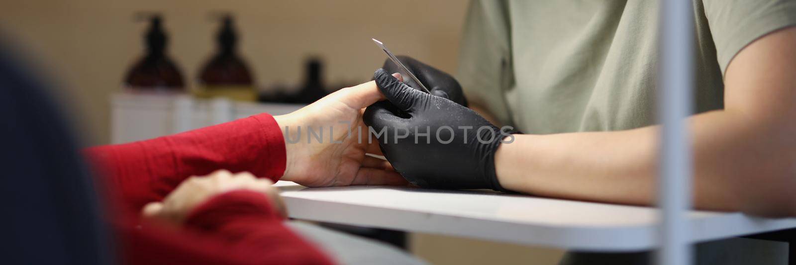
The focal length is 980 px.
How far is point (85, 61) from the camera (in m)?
2.575
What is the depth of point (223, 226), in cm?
83.1
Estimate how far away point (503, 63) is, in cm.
150.2
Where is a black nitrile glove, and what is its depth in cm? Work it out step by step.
Pixel: (443, 141)
Edges: (374, 104), (501, 187)
Size in the image = sqrt((501 - 374)**2 + (187 - 104)**2) = 152 px
Physical size ~ 16.4 cm
Distance from the camera = focal length * physical size / size in the image = 980 * 16.4 / 152 = 105.7 cm
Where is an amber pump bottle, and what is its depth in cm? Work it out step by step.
Pixel: (226, 68)
Edges: (225, 15), (227, 97)
Size in the image = sqrt((227 - 225)**2 + (97 - 15)**2) = 82 px
Physical size ~ 18.7 cm
Distance from the camera = focal length * physical size / size in the image = 980 * 18.7 / 82 = 223.5 cm
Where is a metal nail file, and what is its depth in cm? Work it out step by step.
Pixel: (402, 67)
Edges: (374, 39), (429, 93)
Size in the image = sqrt((429 - 374)**2 + (93 - 39)**2) = 77 px
Physical size ~ 8.9 cm
Distance from the camera = focal length * physical size / size in the image = 980 * 8.9 / 77 = 113.3 cm
